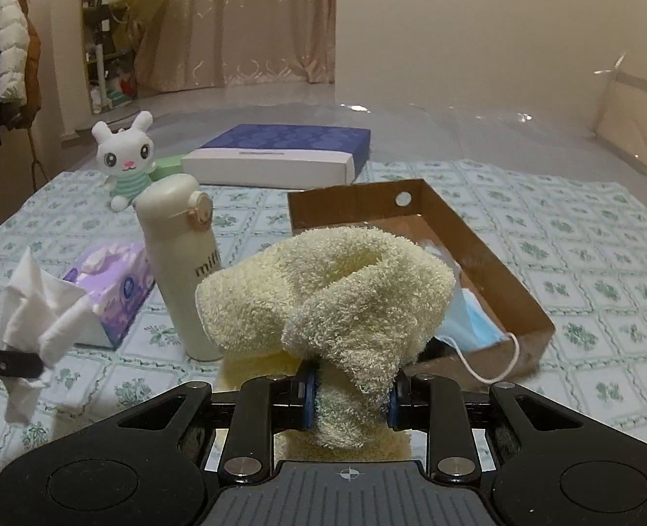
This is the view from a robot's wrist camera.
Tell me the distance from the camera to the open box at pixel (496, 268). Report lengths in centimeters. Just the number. 36.6
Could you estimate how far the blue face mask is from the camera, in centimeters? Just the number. 32.1
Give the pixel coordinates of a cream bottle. (181, 268)
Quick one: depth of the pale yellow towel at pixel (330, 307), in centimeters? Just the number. 9.8
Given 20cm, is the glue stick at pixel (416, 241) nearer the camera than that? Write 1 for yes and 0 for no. No glue stick visible.
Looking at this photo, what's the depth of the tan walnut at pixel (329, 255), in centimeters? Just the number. Tan walnut not visible.
